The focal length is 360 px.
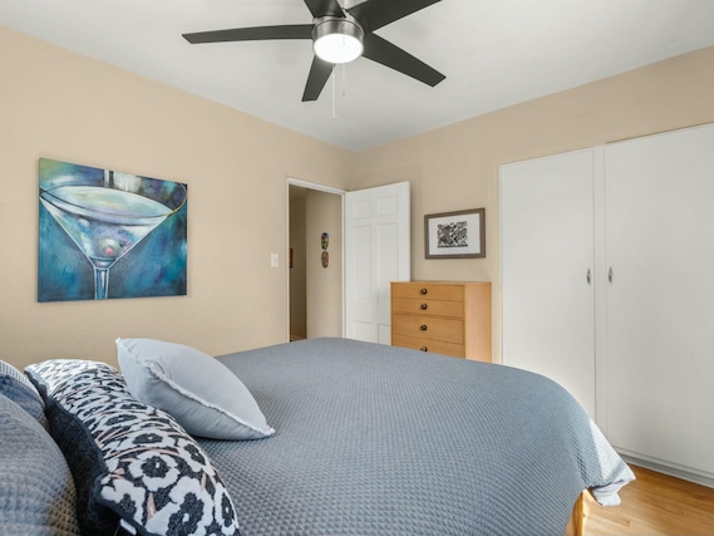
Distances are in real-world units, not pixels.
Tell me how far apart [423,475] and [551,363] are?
7.35 feet

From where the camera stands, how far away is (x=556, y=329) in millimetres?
2590

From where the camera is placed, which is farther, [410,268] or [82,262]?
[410,268]

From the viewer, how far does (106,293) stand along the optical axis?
7.35 ft

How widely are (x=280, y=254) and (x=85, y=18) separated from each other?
1.95m

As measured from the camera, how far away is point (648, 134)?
7.47 feet

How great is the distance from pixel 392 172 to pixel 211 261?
6.33 ft

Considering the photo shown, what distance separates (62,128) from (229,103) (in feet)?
3.68

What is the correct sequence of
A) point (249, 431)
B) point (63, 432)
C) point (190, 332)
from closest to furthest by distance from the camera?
point (63, 432) → point (249, 431) → point (190, 332)

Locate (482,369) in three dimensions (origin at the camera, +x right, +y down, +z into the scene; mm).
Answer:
(534, 432, 1555)

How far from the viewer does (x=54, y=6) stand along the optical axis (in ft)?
5.86

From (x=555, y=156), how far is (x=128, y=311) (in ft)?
10.2

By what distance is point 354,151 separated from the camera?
3949 millimetres

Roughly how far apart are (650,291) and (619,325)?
272 mm

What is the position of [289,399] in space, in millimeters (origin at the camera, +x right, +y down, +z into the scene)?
(-224, 434, 1203)

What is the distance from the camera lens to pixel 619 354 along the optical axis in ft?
7.67

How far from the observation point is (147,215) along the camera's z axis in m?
2.41

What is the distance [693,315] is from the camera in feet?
6.91

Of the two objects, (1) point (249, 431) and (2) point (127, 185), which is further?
(2) point (127, 185)

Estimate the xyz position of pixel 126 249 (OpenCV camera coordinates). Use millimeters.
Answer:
(-1469, -121, 2313)

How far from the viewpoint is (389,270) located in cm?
348

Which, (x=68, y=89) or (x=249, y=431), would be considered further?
(x=68, y=89)

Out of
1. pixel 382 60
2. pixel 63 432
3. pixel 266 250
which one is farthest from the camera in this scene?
pixel 266 250
